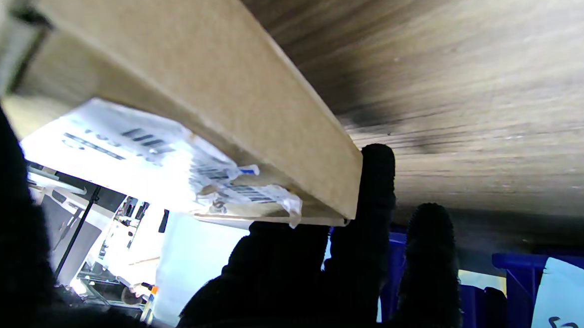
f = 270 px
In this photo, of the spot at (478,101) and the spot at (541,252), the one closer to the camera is the spot at (478,101).
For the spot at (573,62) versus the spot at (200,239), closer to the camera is the spot at (573,62).
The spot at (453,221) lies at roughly nine inches from the camera.
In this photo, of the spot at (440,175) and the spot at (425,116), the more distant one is the spot at (440,175).
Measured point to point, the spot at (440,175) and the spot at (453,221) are four inches apart.
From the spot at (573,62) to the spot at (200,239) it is thirty-eight inches.
